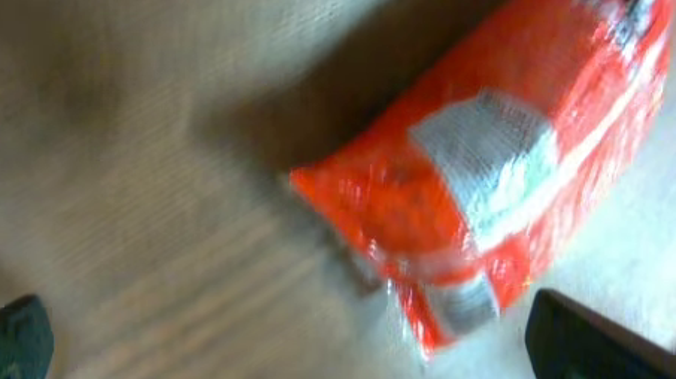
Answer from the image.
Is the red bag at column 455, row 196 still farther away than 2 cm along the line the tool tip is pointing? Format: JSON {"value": true}
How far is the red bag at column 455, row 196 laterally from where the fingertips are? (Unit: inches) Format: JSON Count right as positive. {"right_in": 1.7}
